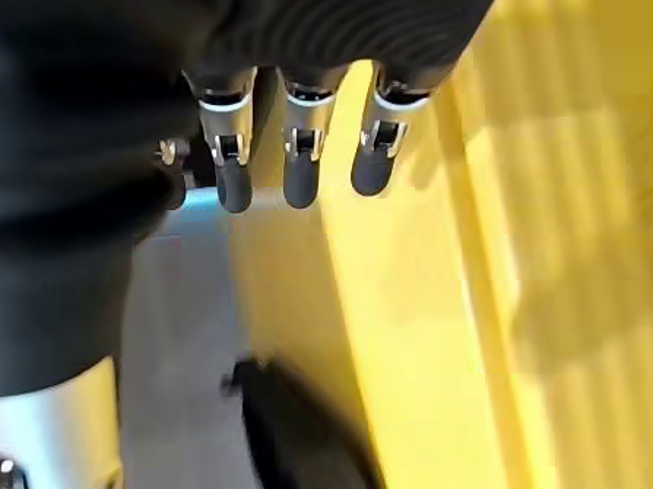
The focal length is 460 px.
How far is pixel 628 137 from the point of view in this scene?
0.159m

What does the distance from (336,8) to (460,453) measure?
15.1cm

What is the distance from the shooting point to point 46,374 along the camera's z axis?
2.43 inches

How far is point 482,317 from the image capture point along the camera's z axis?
153mm

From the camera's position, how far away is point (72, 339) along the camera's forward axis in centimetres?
6.1

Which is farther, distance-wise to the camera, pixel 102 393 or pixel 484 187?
pixel 484 187

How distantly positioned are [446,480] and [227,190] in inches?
5.53

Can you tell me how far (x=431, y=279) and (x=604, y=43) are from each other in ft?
0.287

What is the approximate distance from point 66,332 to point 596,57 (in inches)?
6.73

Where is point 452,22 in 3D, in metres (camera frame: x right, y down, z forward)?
(0.022, -0.040, 0.092)

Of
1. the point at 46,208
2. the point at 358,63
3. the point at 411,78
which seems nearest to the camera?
the point at 46,208

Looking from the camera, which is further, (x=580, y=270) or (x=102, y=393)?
(x=580, y=270)

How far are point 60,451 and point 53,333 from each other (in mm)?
26

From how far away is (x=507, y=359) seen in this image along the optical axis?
151 mm

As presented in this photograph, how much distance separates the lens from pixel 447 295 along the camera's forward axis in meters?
0.163

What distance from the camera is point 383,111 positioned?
0.131 metres

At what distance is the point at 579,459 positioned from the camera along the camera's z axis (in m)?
0.147

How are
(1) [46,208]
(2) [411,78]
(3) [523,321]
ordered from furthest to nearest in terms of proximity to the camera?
(3) [523,321], (2) [411,78], (1) [46,208]

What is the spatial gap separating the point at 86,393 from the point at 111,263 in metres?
0.026

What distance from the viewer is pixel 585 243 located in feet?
0.509

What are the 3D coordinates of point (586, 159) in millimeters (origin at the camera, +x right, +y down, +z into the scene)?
(78, -25, 158)

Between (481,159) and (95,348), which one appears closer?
(95,348)

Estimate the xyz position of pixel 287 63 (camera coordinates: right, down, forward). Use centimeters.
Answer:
(-0.8, -3.6, 9.4)
